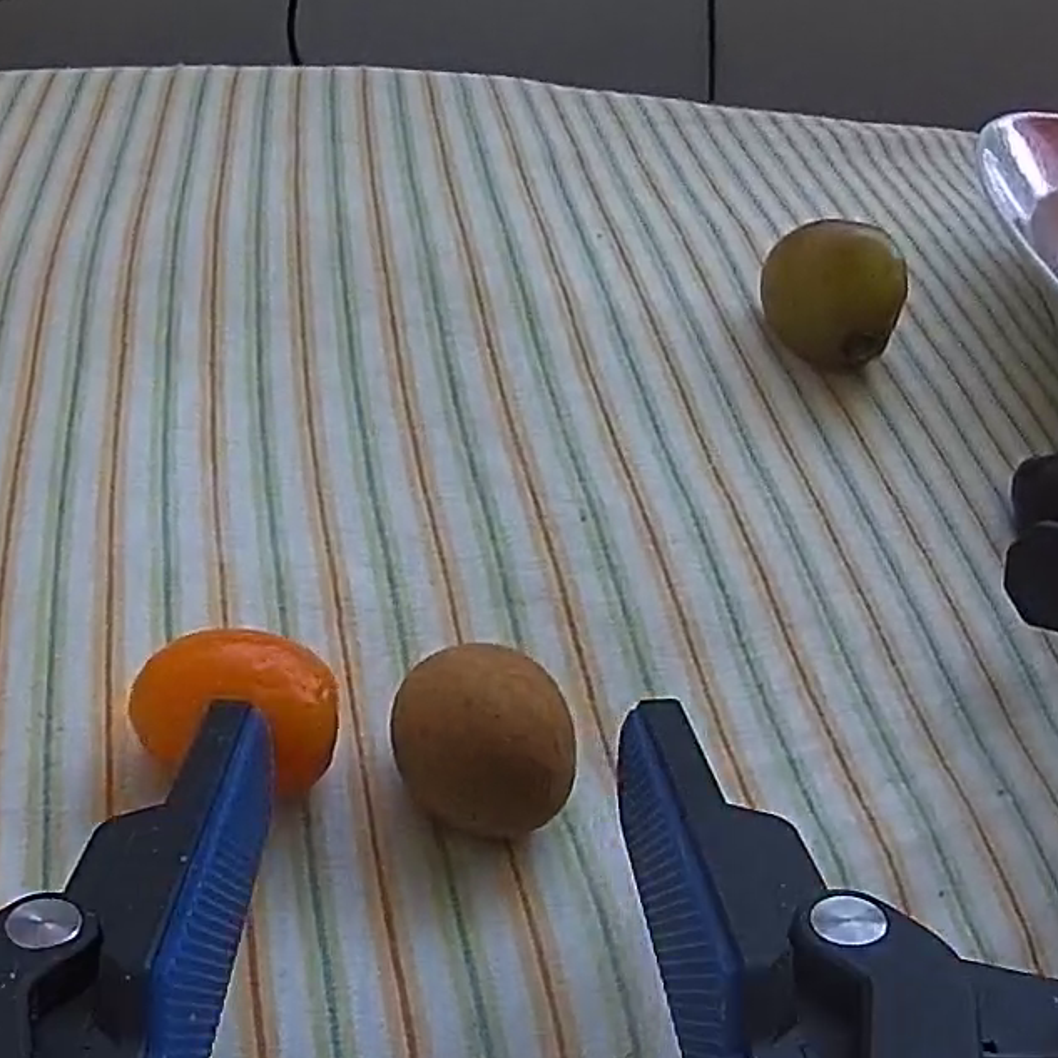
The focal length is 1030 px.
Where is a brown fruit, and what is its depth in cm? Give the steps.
Location: (480, 721)
Edges: (483, 644), (483, 834)
Span in pixels = 834 - 644 = 190 px
Real span: about 2.5 cm
Distance from the camera = focal length * real span / span in pixels = 1030 * 2.5 / 190 = 13.6 cm
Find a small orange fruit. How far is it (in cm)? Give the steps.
Location: (258, 667)
Edges: (135, 679), (336, 728)
Span in pixels = sqrt((336 - 135)^2 + (728 - 679)^2) = 207 px
Real span: about 2.8 cm
Distance from the camera = focal length * real span / span in pixels = 1030 * 2.8 / 207 = 13.9 cm
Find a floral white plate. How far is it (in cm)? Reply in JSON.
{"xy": [1028, 154], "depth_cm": 26.5}
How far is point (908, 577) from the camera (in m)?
0.18
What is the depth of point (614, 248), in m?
0.24
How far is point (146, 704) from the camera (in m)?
0.13
